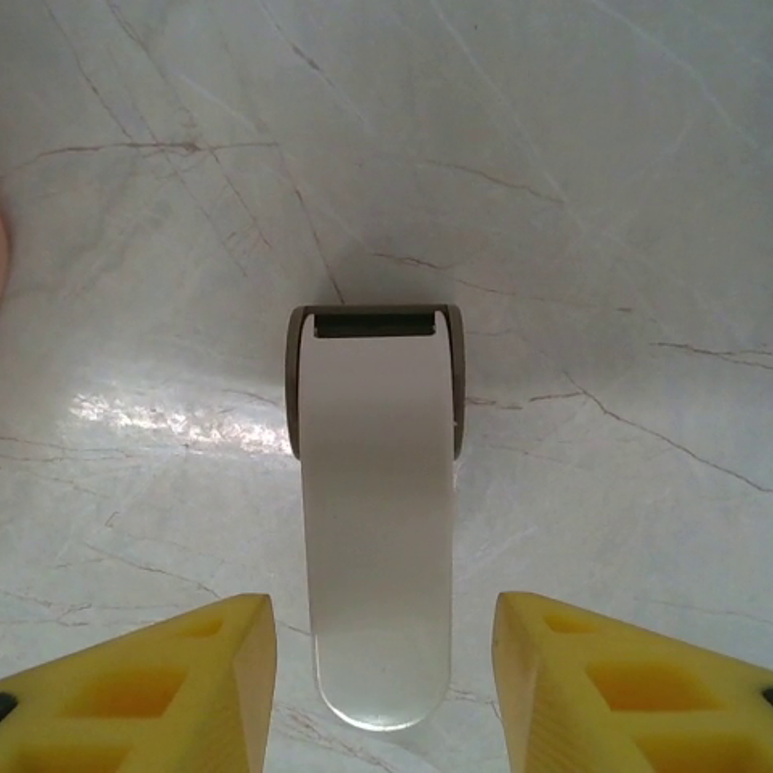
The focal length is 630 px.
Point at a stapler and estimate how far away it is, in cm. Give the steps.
Position in the image: (371, 532)
Endpoints: (375, 306), (375, 730)
Size in pixels = 730 - 306 = 424 px
True size ≈ 6.8 cm
Distance from the camera = focal length × true size / size in pixels = 630 × 6.8 / 424 = 10.1 cm
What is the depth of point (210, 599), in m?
0.146
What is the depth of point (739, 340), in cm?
11.5
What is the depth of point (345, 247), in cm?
11.0
